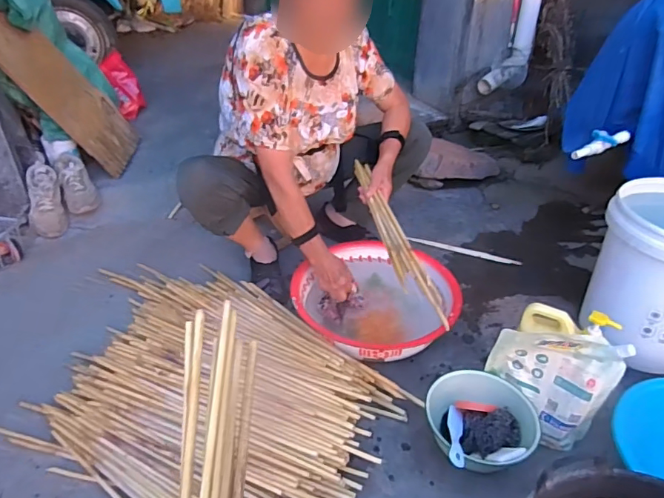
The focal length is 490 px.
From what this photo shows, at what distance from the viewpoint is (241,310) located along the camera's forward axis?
1133 mm

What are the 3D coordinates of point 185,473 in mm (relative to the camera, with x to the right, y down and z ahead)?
(-114, 176, 385)

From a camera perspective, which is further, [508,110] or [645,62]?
[508,110]

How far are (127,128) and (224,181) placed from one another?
0.896 meters

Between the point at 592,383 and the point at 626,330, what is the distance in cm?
26.0

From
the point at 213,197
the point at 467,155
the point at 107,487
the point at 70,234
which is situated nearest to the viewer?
the point at 107,487

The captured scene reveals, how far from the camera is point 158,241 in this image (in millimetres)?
1476

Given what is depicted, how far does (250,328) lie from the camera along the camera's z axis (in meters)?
1.084

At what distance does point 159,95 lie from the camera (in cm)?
212.9

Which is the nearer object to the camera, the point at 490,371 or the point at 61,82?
the point at 490,371

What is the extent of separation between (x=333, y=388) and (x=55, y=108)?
3.994ft

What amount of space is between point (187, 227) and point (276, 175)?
581 millimetres

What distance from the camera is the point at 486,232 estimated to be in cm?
151.0

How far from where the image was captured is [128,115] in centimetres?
193.9

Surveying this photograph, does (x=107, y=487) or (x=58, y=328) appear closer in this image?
(x=107, y=487)

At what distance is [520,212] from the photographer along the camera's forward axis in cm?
158.4

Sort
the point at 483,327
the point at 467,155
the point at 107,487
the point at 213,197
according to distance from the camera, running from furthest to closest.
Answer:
the point at 467,155
the point at 483,327
the point at 213,197
the point at 107,487

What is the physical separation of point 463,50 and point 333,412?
5.056 ft

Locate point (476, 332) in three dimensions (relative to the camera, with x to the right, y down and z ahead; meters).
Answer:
(0.343, 0.197, 1.165)

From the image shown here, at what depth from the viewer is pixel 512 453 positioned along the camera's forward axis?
2.712 ft

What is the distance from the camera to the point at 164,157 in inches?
68.49

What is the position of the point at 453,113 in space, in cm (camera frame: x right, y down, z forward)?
(49.9, -55.3, 201.4)

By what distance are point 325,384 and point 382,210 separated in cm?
40.2
